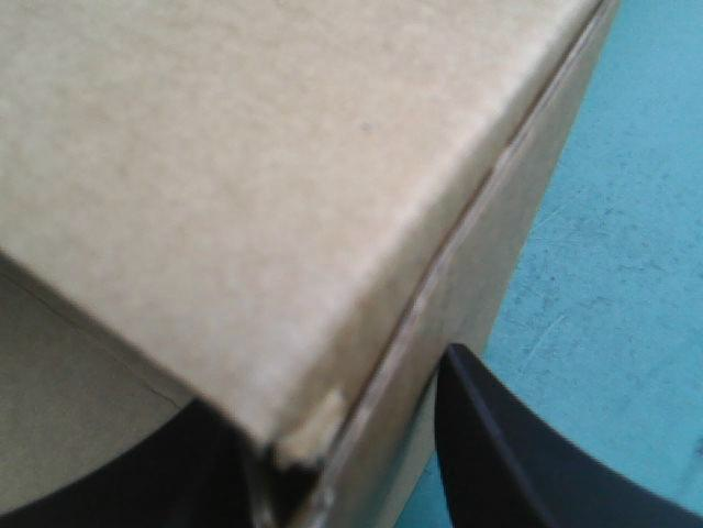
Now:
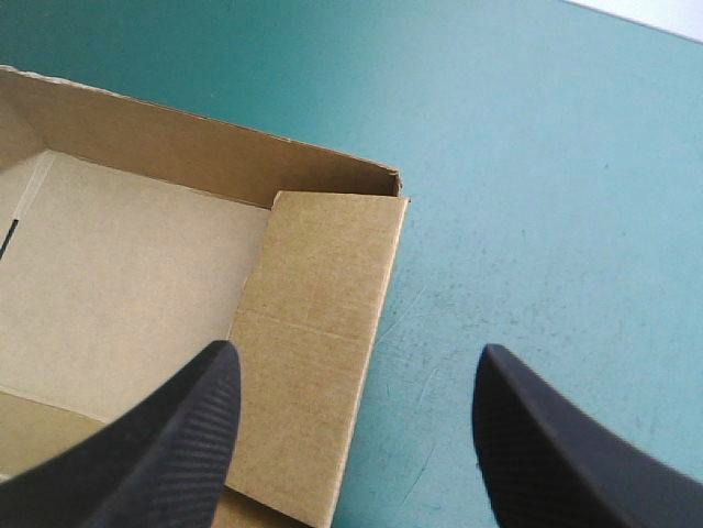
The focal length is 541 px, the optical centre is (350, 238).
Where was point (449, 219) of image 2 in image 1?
[616, 129]
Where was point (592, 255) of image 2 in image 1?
out of view
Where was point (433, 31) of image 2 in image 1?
out of view
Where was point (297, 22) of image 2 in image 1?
out of view
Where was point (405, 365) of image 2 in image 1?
[515, 301]
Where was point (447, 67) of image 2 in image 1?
out of view
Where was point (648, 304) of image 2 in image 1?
out of view
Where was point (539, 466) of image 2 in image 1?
on the gripper
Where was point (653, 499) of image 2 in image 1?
on the gripper
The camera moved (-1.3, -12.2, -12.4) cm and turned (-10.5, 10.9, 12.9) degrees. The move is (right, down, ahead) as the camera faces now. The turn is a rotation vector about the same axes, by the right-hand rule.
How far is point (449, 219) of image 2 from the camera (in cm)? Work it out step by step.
Match in image 1: (616, 129)
Lens distortion: small
Corrected for the turn = (616, 129) rotated by (10.5, -10.9, -12.9) degrees = (470, -14)
Disparity in y = -14 - 219 = -233 px
Pixels from centre = -14 - 238 = -252 px
Depth = (focal length * move down - pixels from centre * move ahead) / disparity = (541 * (-12.2) - (-252) * (-12.4)) / (-233) = (-6600.2 - 3124.8) / (-233) = -9725 / (-233) = 41.7 cm
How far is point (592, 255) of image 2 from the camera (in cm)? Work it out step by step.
Match in image 1: out of view, so can't triangulate
Estimated depth ~ 41.4 cm
